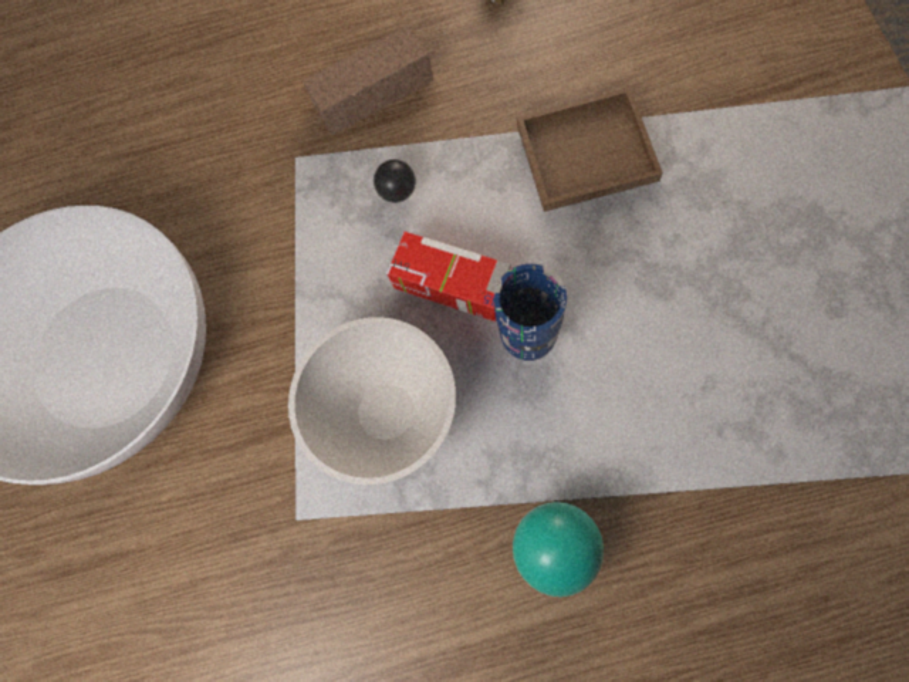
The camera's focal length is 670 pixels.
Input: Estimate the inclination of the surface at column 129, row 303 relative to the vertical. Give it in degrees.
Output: 90
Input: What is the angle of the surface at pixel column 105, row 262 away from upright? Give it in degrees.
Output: 56
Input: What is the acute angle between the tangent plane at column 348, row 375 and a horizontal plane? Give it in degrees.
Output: 51
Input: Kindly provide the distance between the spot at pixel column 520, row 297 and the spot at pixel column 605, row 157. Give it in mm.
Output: 168
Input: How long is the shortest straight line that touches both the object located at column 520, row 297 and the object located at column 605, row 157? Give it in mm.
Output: 91
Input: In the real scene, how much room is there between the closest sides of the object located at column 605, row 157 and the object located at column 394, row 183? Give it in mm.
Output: 104
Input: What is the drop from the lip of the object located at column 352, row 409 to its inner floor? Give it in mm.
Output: 58
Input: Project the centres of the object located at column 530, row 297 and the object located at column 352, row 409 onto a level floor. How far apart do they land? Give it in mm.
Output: 139
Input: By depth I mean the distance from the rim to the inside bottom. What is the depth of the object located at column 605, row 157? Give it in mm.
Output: 10
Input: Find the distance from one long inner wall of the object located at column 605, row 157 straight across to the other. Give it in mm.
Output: 83
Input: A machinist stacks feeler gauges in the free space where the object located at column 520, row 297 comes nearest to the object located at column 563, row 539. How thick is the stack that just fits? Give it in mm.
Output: 117
